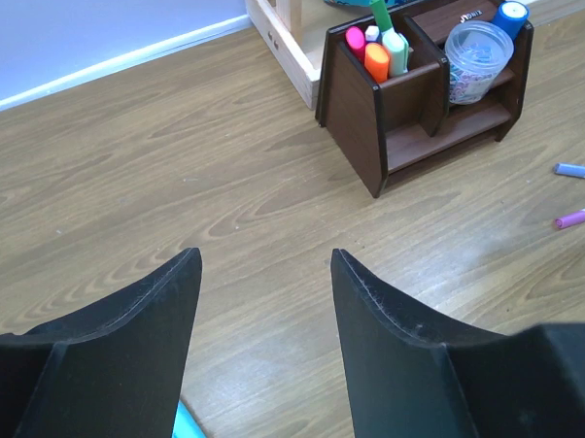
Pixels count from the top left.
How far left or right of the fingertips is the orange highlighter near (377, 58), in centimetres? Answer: right: 9 cm
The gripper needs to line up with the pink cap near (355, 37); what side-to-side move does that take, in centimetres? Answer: right: 8 cm
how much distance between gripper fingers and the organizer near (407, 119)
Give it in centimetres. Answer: about 33 cm
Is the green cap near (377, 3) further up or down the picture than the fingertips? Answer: up
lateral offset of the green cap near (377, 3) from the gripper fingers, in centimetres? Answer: right: 9 cm
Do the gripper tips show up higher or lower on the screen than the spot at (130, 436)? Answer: higher
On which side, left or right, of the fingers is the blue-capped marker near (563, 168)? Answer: right
